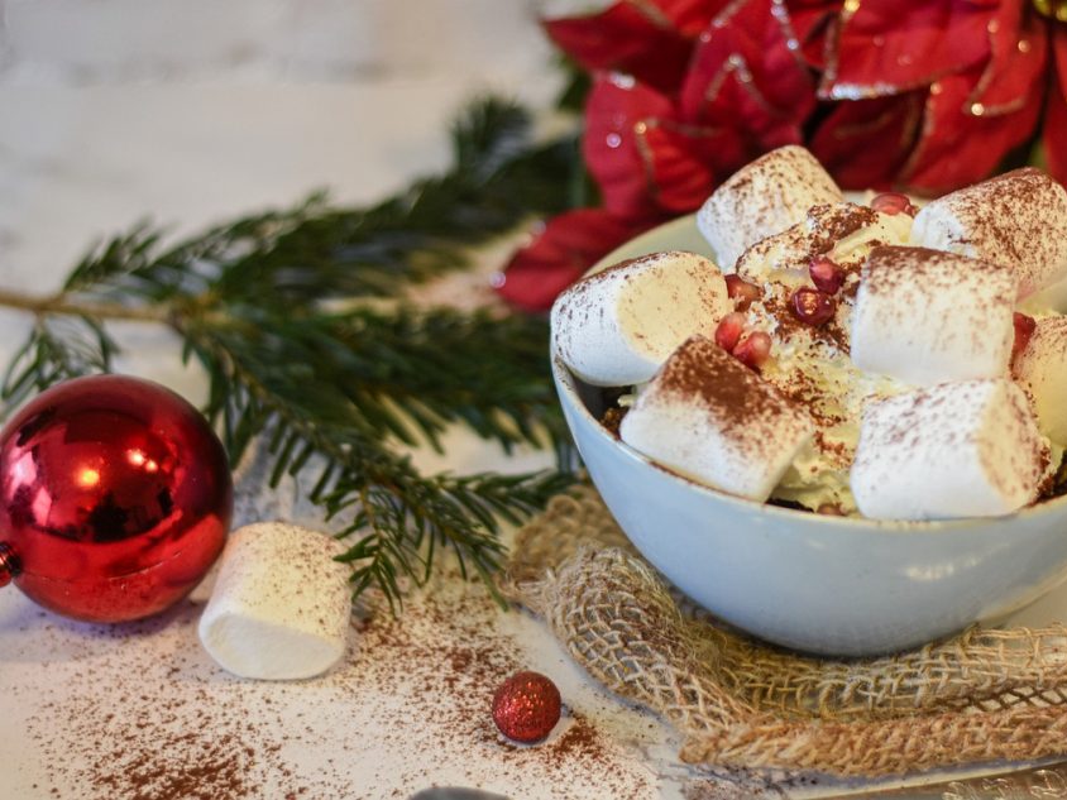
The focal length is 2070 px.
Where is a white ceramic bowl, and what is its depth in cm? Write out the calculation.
Pixel: (835, 552)
Edge pixels: (592, 477), (1061, 579)
Size in pixels = √((1061 - 592)² + (579 - 477)²) = 480 px
Real size ≈ 9.4 cm
Distance = focal length × real size / size in pixels = 2070 × 9.4 / 480 = 40.5 cm
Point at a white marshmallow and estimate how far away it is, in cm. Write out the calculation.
Pixel: (950, 454)
Edge pixels: (852, 470), (1043, 437)
Size in pixels = √((1043 - 852)² + (470 - 437)²) = 194 px
Real size ≈ 3.6 cm
Distance = focal length × real size / size in pixels = 2070 × 3.6 / 194 = 38.4 cm
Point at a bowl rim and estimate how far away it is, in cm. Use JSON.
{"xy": [851, 522], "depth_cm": 38.8}
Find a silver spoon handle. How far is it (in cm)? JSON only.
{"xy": [1034, 782], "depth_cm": 40.7}
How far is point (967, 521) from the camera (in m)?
0.39
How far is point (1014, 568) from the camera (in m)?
0.40
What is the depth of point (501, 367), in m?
0.53
